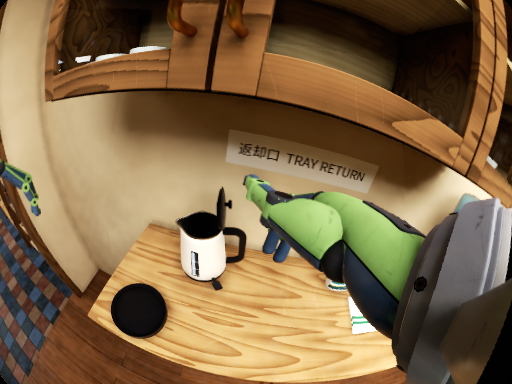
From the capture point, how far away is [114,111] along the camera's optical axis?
493 mm

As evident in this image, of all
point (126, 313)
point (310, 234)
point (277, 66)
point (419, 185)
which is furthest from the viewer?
point (419, 185)

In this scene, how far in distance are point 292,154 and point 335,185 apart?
0.550ft

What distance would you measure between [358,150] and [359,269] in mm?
518

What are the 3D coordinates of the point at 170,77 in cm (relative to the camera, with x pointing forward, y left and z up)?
(15.6, 8.8, 11.8)

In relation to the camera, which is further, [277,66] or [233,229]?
[233,229]

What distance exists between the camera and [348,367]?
13.43 inches

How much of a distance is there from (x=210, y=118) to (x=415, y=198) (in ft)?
2.46

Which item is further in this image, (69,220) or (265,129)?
(69,220)

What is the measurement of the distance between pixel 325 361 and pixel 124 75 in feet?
2.46

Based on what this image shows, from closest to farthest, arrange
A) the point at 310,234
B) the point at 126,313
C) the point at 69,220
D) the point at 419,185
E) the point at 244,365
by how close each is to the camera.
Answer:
the point at 310,234 → the point at 244,365 → the point at 126,313 → the point at 419,185 → the point at 69,220

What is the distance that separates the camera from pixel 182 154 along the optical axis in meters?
0.55

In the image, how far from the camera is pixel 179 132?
1.699 ft

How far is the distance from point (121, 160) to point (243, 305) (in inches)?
26.54

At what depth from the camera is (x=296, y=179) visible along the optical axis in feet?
1.82

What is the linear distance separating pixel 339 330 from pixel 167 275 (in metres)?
0.60

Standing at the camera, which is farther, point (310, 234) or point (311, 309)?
point (311, 309)

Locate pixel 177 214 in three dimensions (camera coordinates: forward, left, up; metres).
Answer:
(0.687, 0.303, -0.087)

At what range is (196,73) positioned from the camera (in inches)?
6.05

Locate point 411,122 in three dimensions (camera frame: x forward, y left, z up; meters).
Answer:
(0.146, -0.168, 0.075)

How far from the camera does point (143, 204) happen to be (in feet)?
2.26

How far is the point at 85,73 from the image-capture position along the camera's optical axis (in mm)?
149

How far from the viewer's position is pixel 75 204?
0.79 meters
